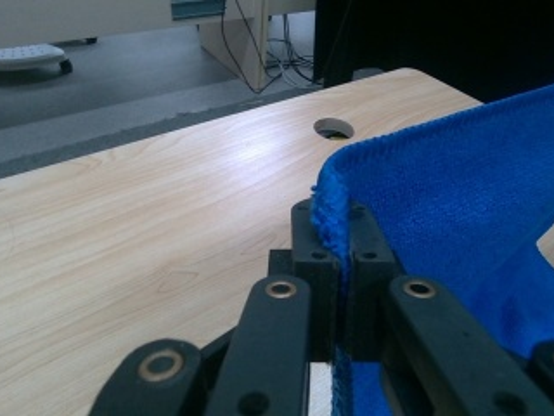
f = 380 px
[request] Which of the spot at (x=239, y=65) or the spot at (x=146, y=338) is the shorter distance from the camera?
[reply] the spot at (x=146, y=338)
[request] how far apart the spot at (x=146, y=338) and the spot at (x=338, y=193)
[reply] 20 cm
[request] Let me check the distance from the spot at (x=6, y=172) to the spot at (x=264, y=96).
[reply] 101 cm
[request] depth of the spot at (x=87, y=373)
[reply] 23 cm
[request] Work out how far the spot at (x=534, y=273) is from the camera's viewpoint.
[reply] 29 cm
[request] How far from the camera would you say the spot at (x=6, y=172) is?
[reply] 121 cm
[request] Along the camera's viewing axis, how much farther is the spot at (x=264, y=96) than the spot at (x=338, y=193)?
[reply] 159 cm
